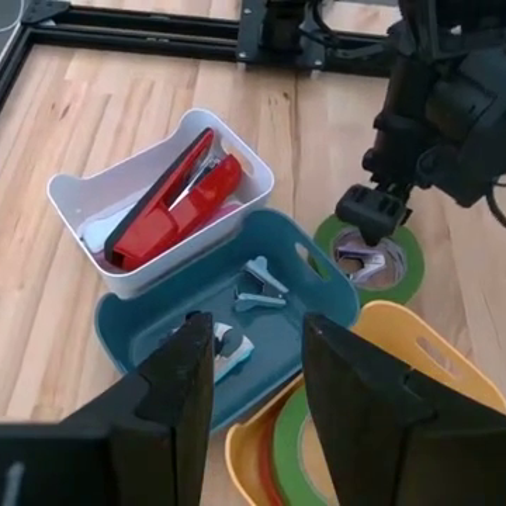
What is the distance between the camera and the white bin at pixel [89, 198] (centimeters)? It's 47.8 cm away.
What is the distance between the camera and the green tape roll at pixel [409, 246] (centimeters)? It's 48.9 cm away.
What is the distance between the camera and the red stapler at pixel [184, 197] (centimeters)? It's 45.1 cm away.
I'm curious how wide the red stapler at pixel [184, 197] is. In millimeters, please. Just about 58 mm.
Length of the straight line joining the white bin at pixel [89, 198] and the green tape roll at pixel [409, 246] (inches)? 13.6 in
